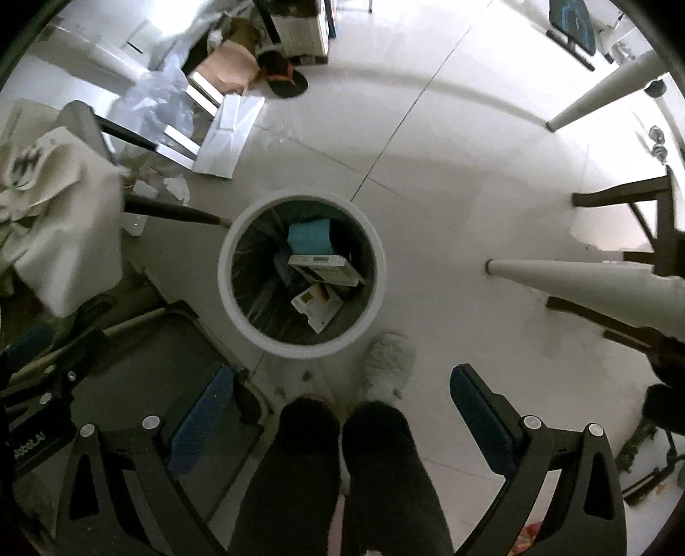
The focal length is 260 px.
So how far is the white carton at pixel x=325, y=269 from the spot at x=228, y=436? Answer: roughly 0.417 metres
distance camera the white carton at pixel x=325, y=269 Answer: 0.439 metres, roughly.
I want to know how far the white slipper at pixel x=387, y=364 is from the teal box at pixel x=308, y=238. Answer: Just about 0.353 metres.
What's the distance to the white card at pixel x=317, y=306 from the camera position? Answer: I'd estimate 0.444 metres.
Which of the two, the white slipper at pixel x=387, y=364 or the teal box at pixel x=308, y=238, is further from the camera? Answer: The white slipper is deeper.
